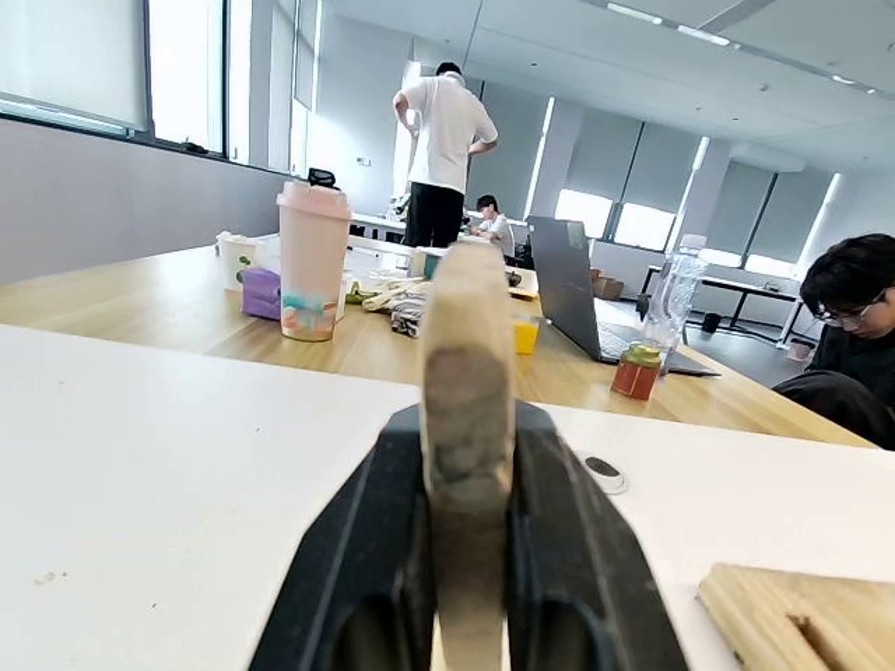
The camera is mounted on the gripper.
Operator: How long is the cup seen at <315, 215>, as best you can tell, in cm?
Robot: Approximately 17.9 centimetres
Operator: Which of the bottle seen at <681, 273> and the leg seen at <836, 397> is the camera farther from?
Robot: The leg
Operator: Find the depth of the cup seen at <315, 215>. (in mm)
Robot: Approximately 500 millimetres
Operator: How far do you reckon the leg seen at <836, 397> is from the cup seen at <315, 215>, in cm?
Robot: Approximately 98.0 centimetres
